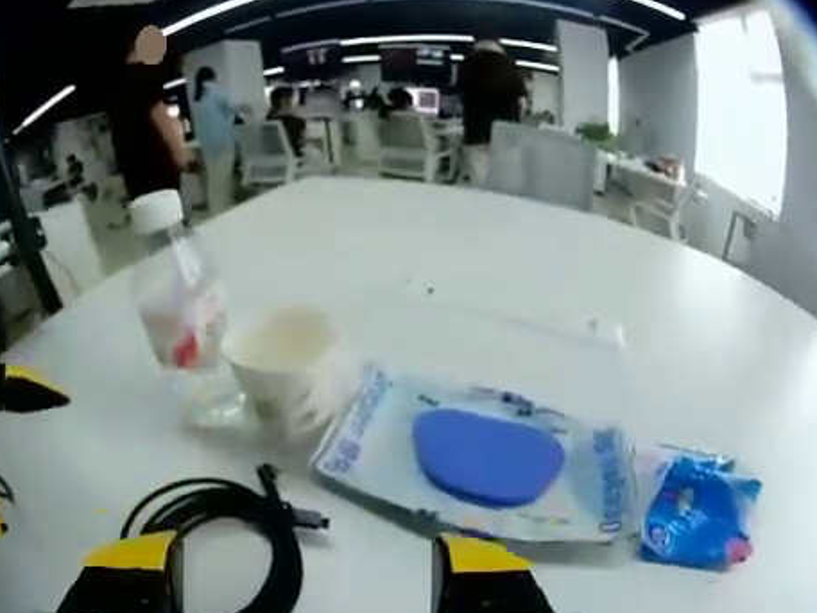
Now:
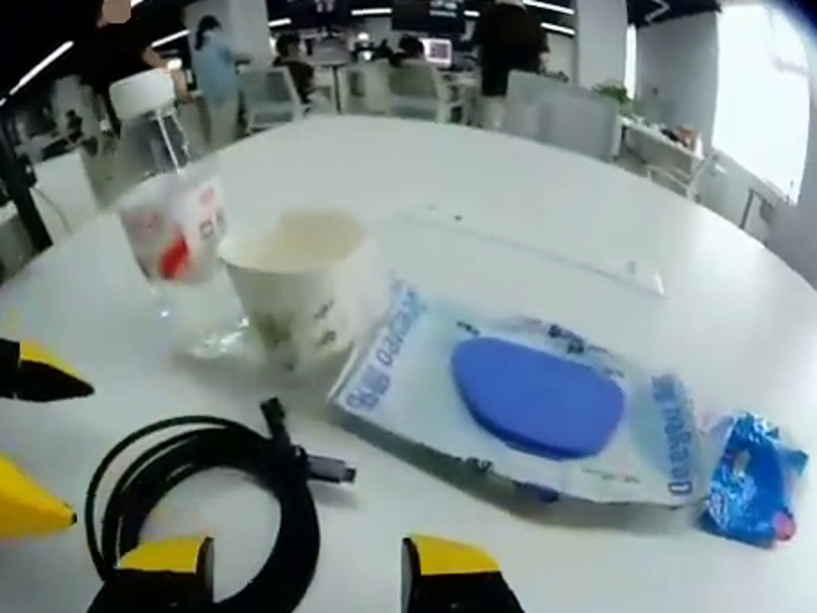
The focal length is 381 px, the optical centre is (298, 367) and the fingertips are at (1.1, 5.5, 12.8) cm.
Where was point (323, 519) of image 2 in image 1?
[305, 557]
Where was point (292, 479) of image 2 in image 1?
[281, 527]
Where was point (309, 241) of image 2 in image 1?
[293, 339]
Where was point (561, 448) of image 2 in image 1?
[500, 499]
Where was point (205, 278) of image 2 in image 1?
[210, 367]
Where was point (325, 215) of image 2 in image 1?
[306, 315]
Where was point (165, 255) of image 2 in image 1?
[178, 348]
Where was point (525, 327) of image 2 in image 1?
[480, 395]
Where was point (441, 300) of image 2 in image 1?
[406, 377]
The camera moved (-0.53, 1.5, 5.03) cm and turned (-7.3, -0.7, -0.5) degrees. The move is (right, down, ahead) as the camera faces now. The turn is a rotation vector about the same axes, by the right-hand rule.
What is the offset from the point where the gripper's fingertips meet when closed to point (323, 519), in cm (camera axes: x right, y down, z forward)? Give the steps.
Match in image 1: (305, 557)
Lens distortion: too large to triangulate
Depth by eye ≈ 16.0 cm
Right of the camera ≈ 1.1 cm
Down from the camera ≈ 6.8 cm
From the fingertips = (right, down, depth) - fingertips = (1.1, 6.8, 16.0) - (1.1, 5.5, 12.8) = (0.0, 1.3, 3.2) cm
Between the fingers? no
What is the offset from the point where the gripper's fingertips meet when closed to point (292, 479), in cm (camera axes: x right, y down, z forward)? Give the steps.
Match in image 1: (281, 527)
Lens distortion: small
Corrected for the turn = (281, 527) rotated by (7.3, 0.7, 0.5) degrees = (285, 472)
Disparity in x = 285 - 292 = -7 px, too small to triangulate
Depth by eye ≈ 16.3 cm
Right of the camera ≈ -0.2 cm
Down from the camera ≈ 5.0 cm
From the fingertips = (right, down, depth) - fingertips = (-0.2, 5.0, 16.3) - (1.1, 5.5, 12.8) = (-1.3, -0.5, 3.5) cm
Between the fingers? no
